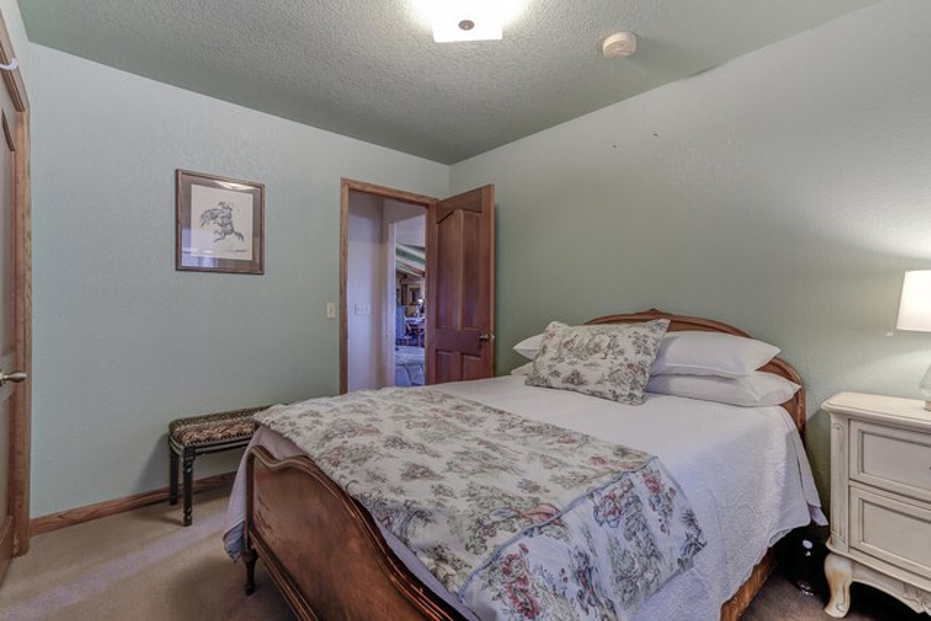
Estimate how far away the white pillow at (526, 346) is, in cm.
258.2
